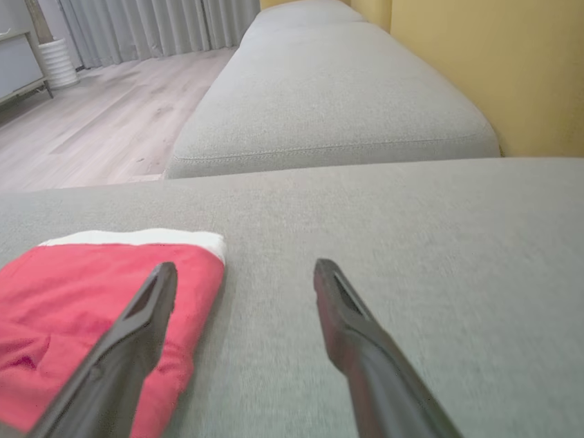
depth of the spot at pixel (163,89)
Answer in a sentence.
From where the picture was taken, the spot at pixel (163,89) is about 235.0 centimetres away.
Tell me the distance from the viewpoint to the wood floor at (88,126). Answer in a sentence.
The estimated depth of the wood floor at (88,126) from the camera is 184.8 centimetres.
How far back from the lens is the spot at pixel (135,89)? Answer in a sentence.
The spot at pixel (135,89) has a depth from the camera of 244.5 centimetres.
